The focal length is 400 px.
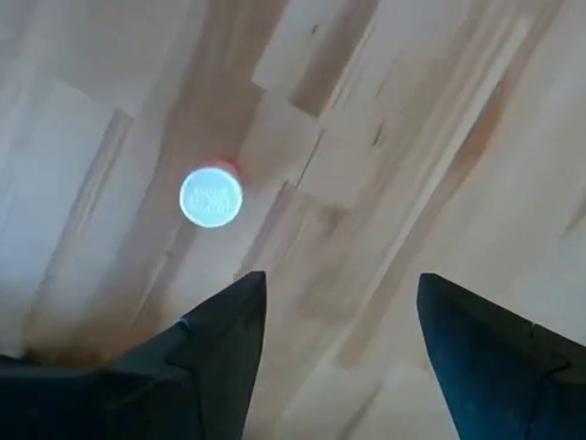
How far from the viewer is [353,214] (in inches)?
9.84

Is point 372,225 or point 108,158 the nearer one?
point 108,158

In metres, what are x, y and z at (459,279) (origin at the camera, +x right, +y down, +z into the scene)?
(0.117, 0.041, 0.270)

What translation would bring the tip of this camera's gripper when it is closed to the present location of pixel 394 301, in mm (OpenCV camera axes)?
(54, 36, 160)

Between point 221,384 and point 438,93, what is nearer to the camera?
point 221,384

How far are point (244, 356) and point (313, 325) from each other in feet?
0.62

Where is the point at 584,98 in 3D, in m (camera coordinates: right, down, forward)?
(0.190, -0.079, 0.246)

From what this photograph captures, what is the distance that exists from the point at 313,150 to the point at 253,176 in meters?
0.04

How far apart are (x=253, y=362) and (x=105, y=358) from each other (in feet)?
0.68

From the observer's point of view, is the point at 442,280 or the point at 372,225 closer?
the point at 442,280

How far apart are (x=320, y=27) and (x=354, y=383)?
235 millimetres

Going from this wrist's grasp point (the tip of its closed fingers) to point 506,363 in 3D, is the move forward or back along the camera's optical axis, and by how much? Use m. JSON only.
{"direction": "back", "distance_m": 0.044}

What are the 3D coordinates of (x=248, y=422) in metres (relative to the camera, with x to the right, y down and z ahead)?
(-0.031, 0.143, 0.280)

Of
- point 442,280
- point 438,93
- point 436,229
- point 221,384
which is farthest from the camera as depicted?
point 436,229

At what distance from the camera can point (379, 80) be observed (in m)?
0.23

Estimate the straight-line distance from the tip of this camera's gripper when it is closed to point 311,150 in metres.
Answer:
0.14

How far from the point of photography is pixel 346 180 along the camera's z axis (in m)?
0.24

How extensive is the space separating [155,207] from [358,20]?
158 millimetres

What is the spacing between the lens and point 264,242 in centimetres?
24.9

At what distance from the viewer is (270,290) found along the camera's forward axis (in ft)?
0.84

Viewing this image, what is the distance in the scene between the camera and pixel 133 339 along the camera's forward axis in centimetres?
25.5

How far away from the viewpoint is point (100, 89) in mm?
217

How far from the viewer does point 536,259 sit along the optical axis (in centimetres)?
27.3

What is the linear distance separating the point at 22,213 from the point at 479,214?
27.9cm

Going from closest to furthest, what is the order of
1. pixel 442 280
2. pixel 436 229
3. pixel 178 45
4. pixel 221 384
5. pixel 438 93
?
pixel 221 384, pixel 442 280, pixel 178 45, pixel 438 93, pixel 436 229

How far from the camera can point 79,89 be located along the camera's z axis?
0.22 meters

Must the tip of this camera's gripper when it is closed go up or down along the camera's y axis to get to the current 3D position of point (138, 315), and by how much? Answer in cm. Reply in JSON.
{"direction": "down", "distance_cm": 4.0}
